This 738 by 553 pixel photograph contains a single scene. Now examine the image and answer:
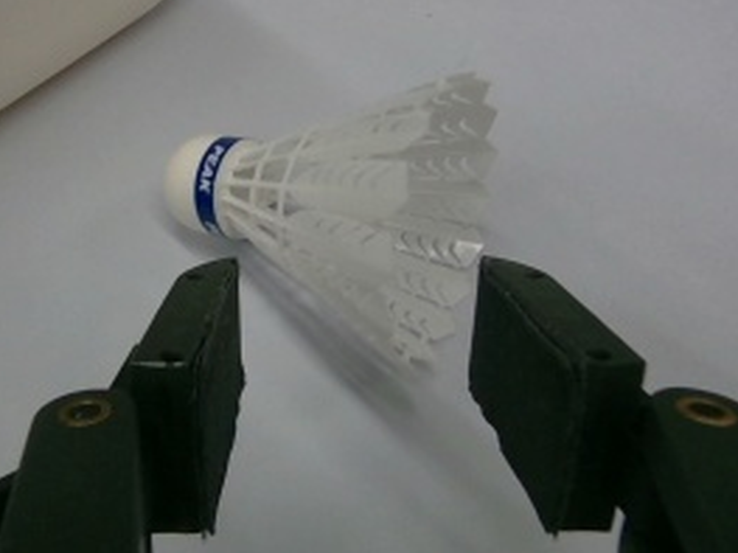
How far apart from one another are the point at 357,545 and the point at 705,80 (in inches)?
6.78

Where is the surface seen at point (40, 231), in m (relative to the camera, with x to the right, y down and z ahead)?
(-0.093, -0.013, 0.164)

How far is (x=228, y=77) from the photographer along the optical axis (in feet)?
0.633

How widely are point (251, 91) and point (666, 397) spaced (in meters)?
0.155

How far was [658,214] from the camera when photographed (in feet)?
0.570

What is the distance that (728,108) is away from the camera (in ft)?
0.631

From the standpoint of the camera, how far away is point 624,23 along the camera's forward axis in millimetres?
209

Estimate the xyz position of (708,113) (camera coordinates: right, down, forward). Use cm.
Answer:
(10.1, -4.9, 19.1)

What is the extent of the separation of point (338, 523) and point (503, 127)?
121mm

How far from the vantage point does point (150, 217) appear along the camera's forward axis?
0.167 meters

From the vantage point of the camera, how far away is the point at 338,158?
0.400 feet

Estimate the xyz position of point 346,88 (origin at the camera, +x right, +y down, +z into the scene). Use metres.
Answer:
(-0.007, -0.059, 0.192)

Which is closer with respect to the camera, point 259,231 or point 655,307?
point 259,231

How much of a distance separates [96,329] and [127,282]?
1.5 cm

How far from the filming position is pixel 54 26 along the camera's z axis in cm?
17.3

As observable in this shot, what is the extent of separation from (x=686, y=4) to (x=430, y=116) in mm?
155

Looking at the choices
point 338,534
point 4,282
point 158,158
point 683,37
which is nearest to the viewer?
point 338,534

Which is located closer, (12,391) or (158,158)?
(12,391)

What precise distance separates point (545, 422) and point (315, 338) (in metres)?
0.080

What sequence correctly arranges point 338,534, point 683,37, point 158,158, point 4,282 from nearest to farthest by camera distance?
point 338,534
point 4,282
point 158,158
point 683,37

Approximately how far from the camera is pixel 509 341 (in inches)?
3.58

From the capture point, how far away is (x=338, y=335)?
0.503 feet

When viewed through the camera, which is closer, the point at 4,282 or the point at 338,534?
the point at 338,534
